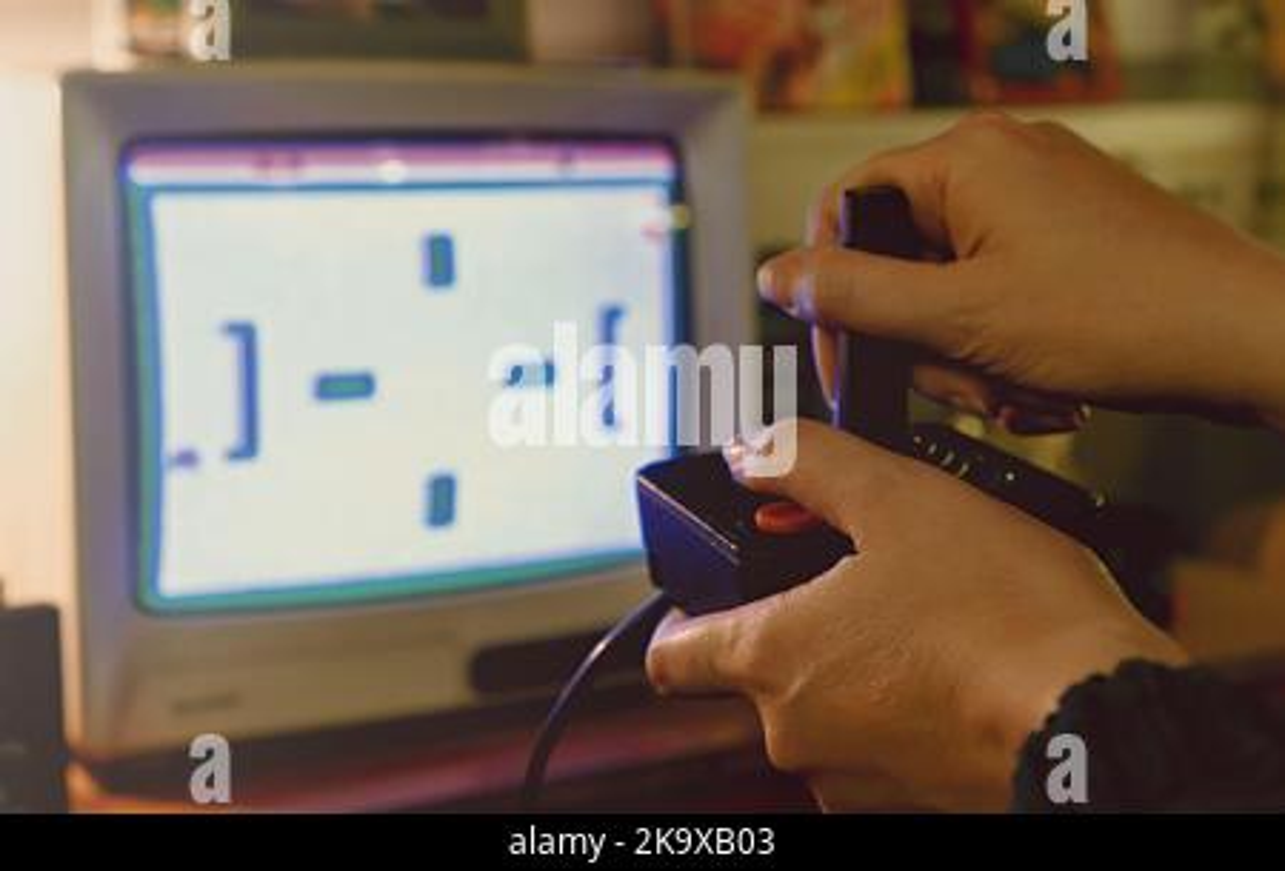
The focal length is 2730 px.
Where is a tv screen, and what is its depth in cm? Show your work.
Position in the image: (386, 361)
Edges: (135, 452), (678, 258)
Apparent size = √((678 - 135)² + (452 - 258)²) = 577 px
True size ≈ 27.0 cm
Distance from the camera = focal length × true size / apparent size = 2730 × 27.0 / 577 = 127.7 cm
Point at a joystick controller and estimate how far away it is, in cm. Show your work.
Position in the image: (872, 404)
Edges: (655, 581), (906, 409)
Apparent size = √((906 - 655)² + (581 - 409)²) = 304 px
True size ≈ 11.2 cm
Distance from the camera = focal length × true size / apparent size = 2730 × 11.2 / 304 = 100.6 cm
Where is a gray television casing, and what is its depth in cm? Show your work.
Position in the image: (346, 641)
Edges: (124, 755), (512, 69)
Apparent size = √((512 - 124)² + (755 - 69)²) = 788 px
True size ≈ 36.4 cm
Distance from the camera = focal length × true size / apparent size = 2730 × 36.4 / 788 = 126.1 cm
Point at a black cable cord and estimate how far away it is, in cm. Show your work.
Position in the image: (581, 689)
Edges: (521, 806), (655, 595)
Apparent size = √((655 - 521)² + (806 - 595)²) = 250 px
True size ≈ 9.8 cm
Distance from the camera = focal length × true size / apparent size = 2730 × 9.8 / 250 = 107.0 cm
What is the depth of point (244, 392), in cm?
125.0
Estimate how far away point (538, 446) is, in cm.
132.0
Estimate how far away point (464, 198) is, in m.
1.30
